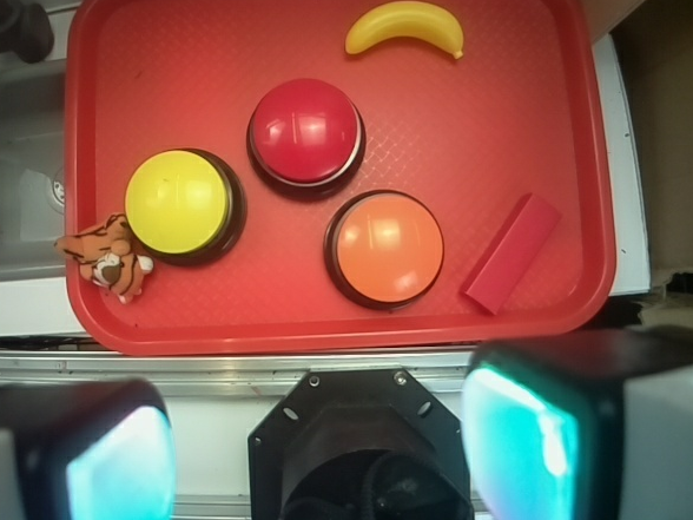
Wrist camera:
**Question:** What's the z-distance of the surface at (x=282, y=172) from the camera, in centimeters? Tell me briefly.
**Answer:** Its depth is about 27.8 cm.

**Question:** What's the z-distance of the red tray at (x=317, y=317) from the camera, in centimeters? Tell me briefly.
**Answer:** Its depth is about 30.2 cm.

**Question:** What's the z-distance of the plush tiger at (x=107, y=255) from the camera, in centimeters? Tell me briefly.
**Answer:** Its depth is about 27.4 cm.

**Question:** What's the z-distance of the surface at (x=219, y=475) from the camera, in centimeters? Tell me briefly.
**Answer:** Its depth is about 29.9 cm.

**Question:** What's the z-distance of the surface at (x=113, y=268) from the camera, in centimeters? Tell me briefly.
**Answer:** Its depth is about 27.3 cm.

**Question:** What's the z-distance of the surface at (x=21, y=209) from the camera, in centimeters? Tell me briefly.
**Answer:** Its depth is about 29.9 cm.

